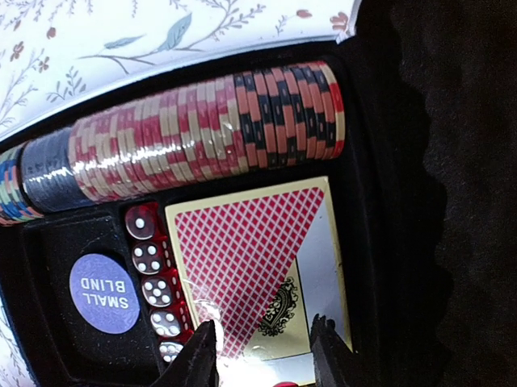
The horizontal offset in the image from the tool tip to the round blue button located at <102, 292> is eight centimetres left.
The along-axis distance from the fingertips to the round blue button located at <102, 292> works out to three centimetres.
